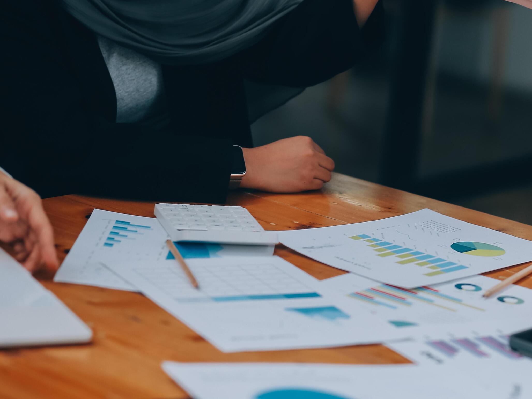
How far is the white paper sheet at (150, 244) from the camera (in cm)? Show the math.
Edges: (81, 231), (272, 254)
True size across the line of sight ≈ 22.3 cm
Apparent size = √((272 − 81)² + (254 − 231)²) = 192 px
Focal length ≈ 1850 px
Depth = focal length × true size / apparent size = 1850 × 22.3 / 192 = 214.9 cm
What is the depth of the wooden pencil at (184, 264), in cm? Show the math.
Edges: (166, 239), (198, 288)
True size across the line of sight ≈ 6.6 cm
Apparent size = √((198 − 166)² + (288 − 239)²) = 59 px
Depth = focal length × true size / apparent size = 1850 × 6.6 / 59 = 206.9 cm
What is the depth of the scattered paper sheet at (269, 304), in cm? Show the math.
Edges: (106, 262), (399, 336)
True size across the line of sight ≈ 33.1 cm
Apparent size = √((399 − 106)² + (336 − 262)²) = 302 px
Depth = focal length × true size / apparent size = 1850 × 33.1 / 302 = 202.8 cm
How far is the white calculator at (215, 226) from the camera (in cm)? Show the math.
Edges: (163, 227), (276, 232)
True size across the line of sight ≈ 13.4 cm
Apparent size = √((276 − 163)² + (232 − 227)²) = 113 px
Depth = focal length × true size / apparent size = 1850 × 13.4 / 113 = 219.4 cm
